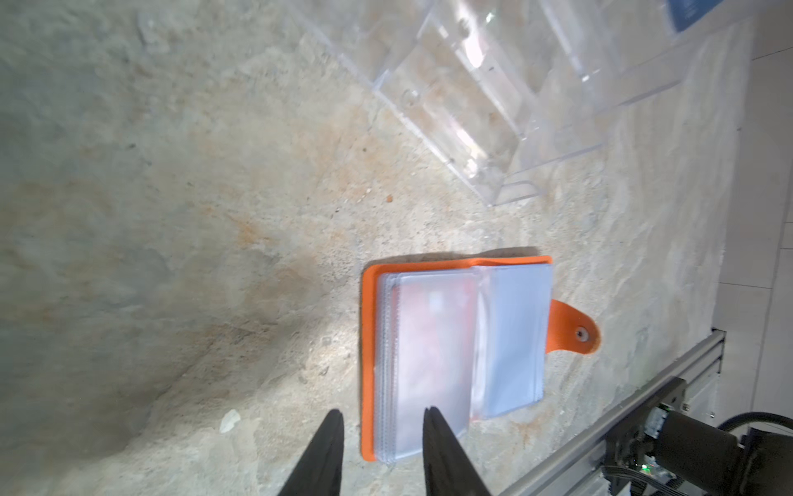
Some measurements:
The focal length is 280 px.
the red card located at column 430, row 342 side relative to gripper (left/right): right
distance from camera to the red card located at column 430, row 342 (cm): 15.0
